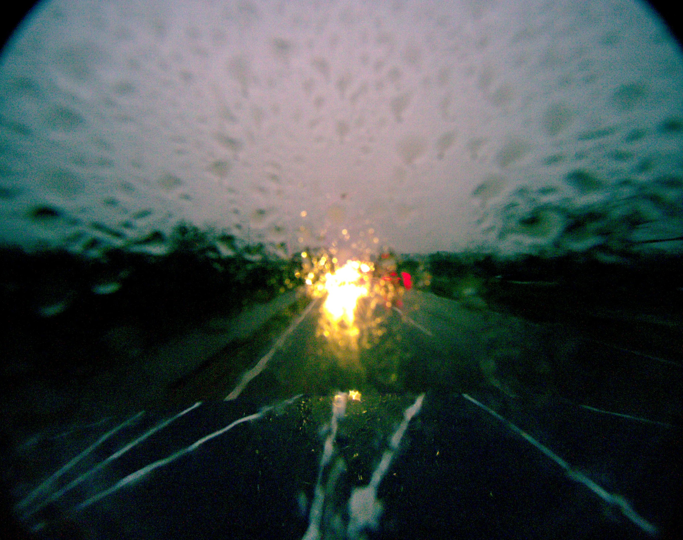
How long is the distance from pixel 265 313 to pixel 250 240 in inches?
1715

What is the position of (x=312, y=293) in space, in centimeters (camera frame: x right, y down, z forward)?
(-227, 159, 1810)

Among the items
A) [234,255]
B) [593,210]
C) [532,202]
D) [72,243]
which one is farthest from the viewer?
[72,243]

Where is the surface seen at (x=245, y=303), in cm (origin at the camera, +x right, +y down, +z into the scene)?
(-573, 179, 1406)

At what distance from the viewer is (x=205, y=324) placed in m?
8.51

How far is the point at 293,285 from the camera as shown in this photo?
27.9 meters

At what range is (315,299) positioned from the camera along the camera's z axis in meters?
13.6

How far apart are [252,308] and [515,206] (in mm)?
17726

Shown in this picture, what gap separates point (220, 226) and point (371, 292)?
148 ft

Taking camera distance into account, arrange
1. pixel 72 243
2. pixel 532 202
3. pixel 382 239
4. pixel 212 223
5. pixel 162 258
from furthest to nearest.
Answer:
1. pixel 72 243
2. pixel 212 223
3. pixel 162 258
4. pixel 532 202
5. pixel 382 239

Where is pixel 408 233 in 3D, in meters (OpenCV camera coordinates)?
(0.65, -0.39, 2.37)

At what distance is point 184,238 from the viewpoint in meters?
66.7

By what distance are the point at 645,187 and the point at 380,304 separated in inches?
613

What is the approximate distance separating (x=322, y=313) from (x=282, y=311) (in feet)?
8.59

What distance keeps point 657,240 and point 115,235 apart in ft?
224

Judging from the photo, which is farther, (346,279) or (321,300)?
(346,279)

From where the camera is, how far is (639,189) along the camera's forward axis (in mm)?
14565

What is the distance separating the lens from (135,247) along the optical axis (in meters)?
50.4

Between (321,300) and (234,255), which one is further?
(234,255)

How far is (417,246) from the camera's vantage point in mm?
2460

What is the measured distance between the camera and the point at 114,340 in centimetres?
675

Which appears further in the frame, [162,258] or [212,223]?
[212,223]

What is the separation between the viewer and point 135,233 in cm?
5274
